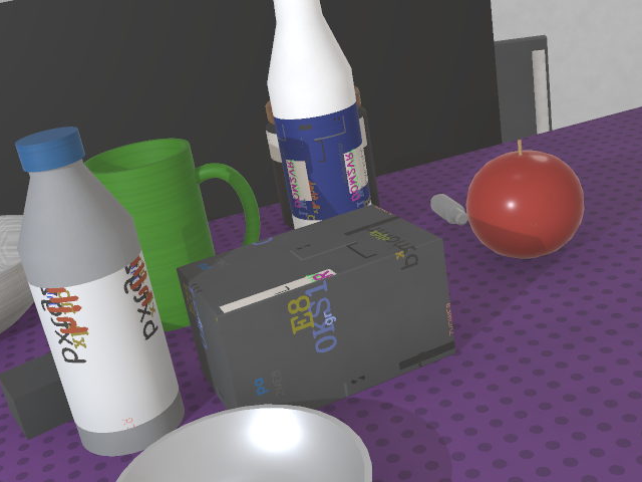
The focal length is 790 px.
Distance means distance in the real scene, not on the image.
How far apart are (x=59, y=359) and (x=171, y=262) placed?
0.134m

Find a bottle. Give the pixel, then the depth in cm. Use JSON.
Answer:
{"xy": [94, 300], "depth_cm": 37.5}

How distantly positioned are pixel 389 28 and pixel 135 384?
0.775 meters

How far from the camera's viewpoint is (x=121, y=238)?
1.242 feet

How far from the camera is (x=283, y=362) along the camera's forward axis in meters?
0.400

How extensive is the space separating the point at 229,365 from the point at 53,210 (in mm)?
112

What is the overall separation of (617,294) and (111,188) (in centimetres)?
31.7

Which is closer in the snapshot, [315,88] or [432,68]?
[315,88]

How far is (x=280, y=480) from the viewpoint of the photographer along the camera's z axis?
0.362 metres

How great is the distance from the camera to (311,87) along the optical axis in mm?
526

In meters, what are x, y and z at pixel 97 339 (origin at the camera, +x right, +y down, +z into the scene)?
(-0.109, 0.048, 0.381)

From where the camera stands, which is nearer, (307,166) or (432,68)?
(307,166)

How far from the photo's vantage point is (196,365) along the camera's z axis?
0.482 metres

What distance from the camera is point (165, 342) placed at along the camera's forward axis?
16.38 inches

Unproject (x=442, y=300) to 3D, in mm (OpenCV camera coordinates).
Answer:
(66, 33, 432)

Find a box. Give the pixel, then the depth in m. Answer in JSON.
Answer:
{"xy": [320, 310], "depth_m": 0.401}

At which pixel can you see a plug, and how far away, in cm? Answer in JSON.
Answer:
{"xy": [448, 209], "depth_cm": 61.5}

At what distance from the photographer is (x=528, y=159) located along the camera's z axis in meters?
0.520

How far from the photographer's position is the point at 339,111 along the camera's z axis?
538 millimetres
